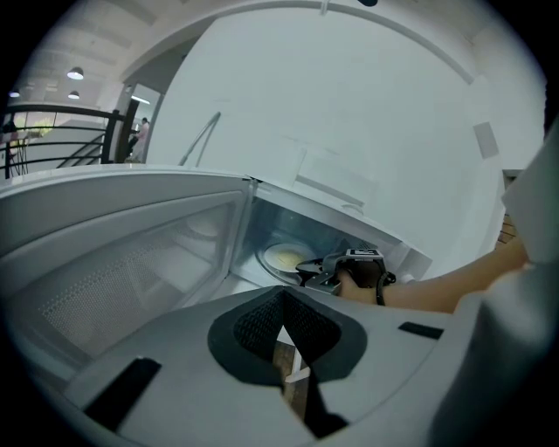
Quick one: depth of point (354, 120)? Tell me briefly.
Its depth is about 447 mm.

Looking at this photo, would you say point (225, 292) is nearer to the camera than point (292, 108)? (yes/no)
Yes

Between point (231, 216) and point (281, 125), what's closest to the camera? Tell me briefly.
Point (231, 216) is the nearer one.

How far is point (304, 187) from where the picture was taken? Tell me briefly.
Estimated at 533 mm.

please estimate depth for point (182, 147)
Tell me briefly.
Its depth is about 640 mm.

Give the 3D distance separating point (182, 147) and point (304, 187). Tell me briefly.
They're about 777 mm apart.

